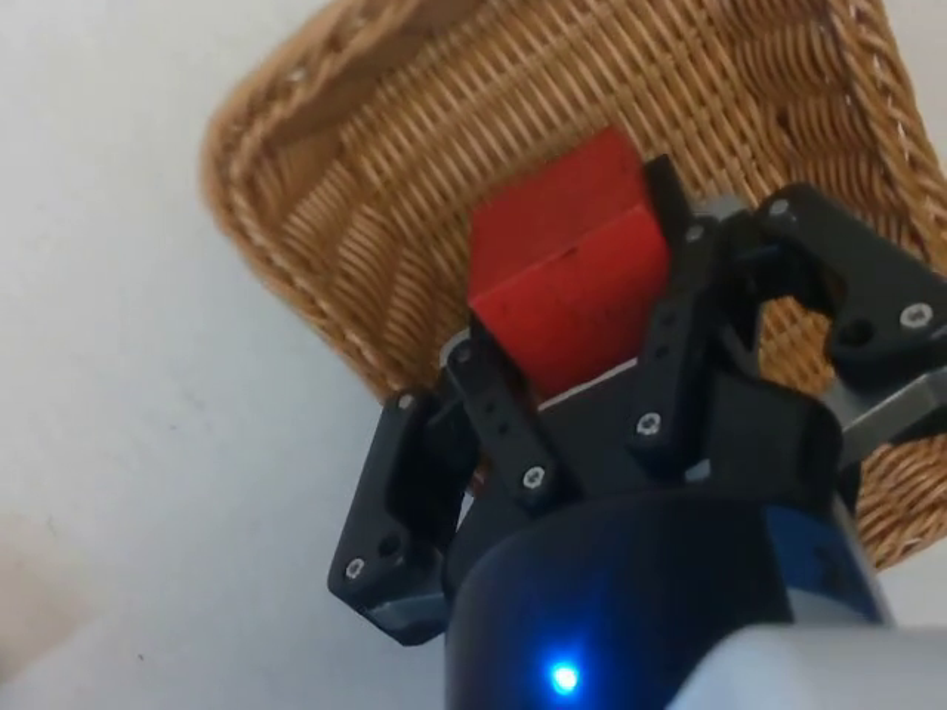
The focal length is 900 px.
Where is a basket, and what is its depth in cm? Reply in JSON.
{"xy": [352, 154], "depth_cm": 31.4}
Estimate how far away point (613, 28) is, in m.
0.299
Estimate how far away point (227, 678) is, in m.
0.473
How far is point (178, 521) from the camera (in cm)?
41.5
